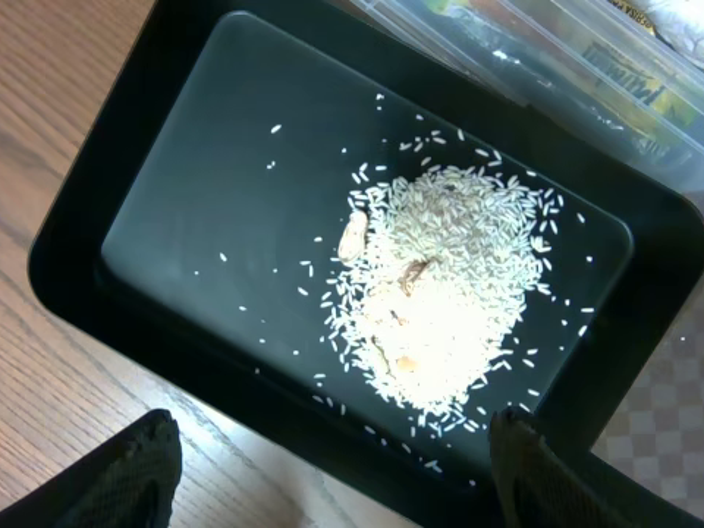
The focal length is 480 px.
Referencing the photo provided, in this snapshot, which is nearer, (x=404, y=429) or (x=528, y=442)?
(x=528, y=442)

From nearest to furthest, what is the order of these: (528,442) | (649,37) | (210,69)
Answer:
(528,442) < (649,37) < (210,69)

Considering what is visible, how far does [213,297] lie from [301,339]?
0.053 m

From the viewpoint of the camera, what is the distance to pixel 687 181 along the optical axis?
22.1cm

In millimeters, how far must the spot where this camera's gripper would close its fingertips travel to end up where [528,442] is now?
38

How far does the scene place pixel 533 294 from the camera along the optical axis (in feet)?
0.826

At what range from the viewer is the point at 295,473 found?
10.32 inches

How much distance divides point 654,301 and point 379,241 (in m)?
0.133

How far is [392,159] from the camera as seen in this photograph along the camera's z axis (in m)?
0.249

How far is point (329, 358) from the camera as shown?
25.6 cm

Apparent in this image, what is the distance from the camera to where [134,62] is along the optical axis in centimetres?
21.3

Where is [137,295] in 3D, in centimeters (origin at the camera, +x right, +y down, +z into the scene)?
(-11.8, 1.7, 25.6)

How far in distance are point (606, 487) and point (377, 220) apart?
7.61 inches

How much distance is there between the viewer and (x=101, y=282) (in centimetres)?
25.5

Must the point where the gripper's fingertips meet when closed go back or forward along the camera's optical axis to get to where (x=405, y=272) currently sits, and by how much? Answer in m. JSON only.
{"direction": "forward", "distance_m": 0.154}

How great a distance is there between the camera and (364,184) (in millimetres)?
250

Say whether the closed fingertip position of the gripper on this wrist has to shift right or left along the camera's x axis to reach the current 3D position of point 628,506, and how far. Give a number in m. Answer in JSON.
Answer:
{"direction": "right", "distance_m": 0.040}

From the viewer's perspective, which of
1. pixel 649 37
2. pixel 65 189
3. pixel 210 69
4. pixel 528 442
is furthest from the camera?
pixel 210 69

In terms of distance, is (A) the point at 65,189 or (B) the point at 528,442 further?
(A) the point at 65,189

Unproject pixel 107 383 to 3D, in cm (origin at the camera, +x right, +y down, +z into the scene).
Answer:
(-13.8, 6.7, 26.1)

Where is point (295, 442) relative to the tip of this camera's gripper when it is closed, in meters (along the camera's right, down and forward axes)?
(-0.022, 0.051, 0.130)

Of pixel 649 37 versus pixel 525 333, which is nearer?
pixel 649 37

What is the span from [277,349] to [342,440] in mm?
58

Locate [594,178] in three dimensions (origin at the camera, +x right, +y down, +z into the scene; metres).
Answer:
(0.117, -0.041, 0.234)

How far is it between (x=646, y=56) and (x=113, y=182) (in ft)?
0.767

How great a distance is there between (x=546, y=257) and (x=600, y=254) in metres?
0.028

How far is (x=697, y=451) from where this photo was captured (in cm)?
25.6
